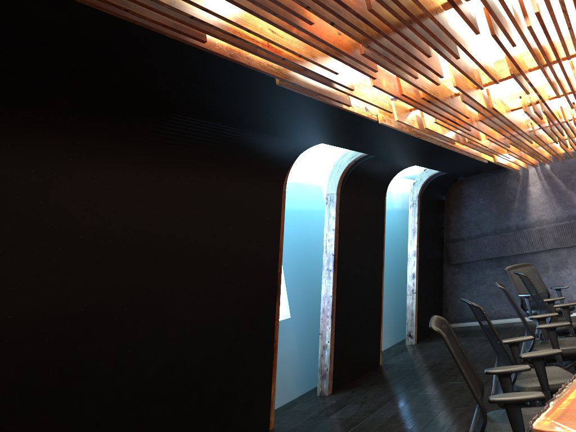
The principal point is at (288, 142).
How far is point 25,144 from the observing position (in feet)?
11.0

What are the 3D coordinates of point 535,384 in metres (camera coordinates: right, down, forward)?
(1.84, 1.80, 3.67)

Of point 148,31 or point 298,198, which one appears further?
point 298,198

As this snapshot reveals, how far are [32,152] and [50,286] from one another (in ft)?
3.16

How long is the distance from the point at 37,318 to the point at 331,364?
14.7ft

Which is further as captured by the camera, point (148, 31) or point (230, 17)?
point (148, 31)

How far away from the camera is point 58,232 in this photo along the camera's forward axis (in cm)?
358

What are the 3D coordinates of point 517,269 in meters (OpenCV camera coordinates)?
(3.63, 2.02, 7.78)

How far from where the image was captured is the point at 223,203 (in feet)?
16.5

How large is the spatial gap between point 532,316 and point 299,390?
342cm

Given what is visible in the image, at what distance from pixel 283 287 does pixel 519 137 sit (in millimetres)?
4025

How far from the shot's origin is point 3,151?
10.7 feet

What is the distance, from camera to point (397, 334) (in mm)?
9986

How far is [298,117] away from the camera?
4.61m

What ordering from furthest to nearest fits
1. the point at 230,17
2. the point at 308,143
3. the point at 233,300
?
the point at 308,143
the point at 233,300
the point at 230,17

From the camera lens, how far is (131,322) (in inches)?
161

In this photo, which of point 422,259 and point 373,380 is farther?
point 422,259

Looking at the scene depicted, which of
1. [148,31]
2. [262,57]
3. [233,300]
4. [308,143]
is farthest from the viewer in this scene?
[308,143]

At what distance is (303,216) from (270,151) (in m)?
3.23

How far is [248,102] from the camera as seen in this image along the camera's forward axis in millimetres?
4010

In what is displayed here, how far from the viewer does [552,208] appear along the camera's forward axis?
387 inches

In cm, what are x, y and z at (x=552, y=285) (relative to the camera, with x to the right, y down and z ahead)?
(518, 281, 967)

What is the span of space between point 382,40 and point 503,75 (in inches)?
84.8
